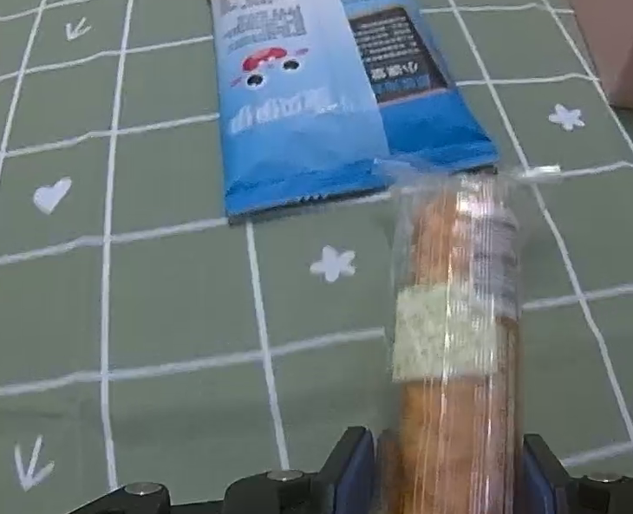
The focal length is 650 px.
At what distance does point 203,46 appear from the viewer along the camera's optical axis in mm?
264

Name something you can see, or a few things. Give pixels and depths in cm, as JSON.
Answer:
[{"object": "blue snack pack", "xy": [326, 76], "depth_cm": 23.0}, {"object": "long wrapped bread stick", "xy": [458, 345], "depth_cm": 14.7}]

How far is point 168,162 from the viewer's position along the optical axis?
0.229 meters

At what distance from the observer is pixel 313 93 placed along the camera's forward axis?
226 millimetres

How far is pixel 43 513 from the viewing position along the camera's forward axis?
160mm

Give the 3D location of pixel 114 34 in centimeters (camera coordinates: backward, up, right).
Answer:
(-27.3, 10.0, -9.4)

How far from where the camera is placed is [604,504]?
95mm

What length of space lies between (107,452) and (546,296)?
0.140 m

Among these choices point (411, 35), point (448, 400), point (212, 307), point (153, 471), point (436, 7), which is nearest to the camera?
point (448, 400)

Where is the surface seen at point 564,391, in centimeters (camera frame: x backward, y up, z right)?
(-17.5, -3.9, 7.1)

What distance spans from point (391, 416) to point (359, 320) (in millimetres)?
47

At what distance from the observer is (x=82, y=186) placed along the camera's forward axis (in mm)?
224

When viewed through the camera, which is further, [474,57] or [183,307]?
[474,57]

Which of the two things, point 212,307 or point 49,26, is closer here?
point 212,307

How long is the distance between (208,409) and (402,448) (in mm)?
63

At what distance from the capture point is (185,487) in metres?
0.165

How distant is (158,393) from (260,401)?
3.0 cm

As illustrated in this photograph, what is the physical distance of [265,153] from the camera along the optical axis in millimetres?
217
